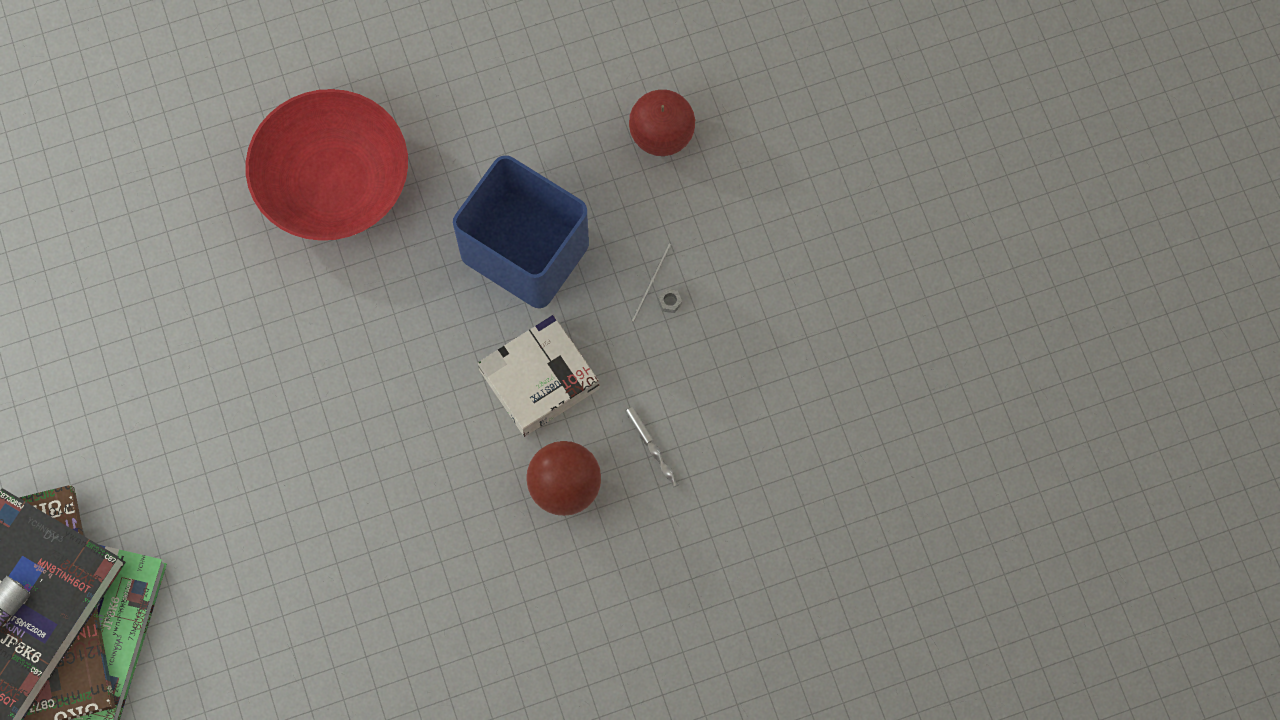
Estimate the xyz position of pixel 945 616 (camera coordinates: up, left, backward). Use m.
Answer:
(-0.229, -0.272, -1.762)

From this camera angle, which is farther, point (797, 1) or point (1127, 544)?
point (797, 1)

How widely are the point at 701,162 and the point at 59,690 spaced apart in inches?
29.68

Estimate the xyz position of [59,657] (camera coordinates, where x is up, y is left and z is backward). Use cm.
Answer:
(-25.7, 50.1, -170.7)

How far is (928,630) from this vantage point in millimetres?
1759

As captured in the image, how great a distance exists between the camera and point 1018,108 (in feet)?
6.236

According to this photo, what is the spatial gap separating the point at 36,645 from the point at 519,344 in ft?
1.620

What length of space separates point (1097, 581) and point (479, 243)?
24.84 inches

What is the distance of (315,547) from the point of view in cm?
177.6

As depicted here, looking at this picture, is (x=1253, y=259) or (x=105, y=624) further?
(x=1253, y=259)

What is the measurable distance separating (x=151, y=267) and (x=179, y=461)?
19.0 centimetres

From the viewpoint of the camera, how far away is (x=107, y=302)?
1.840 meters

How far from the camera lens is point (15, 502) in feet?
5.655

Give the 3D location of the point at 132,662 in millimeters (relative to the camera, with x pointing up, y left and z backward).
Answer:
(-266, 446, -1739)

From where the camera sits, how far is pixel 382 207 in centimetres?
184.3

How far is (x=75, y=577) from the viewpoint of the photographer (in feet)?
5.596

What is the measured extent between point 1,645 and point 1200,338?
3.637 feet

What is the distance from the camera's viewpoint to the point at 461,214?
177.8 cm

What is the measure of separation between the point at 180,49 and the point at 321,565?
529 millimetres

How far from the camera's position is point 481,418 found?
5.941 feet
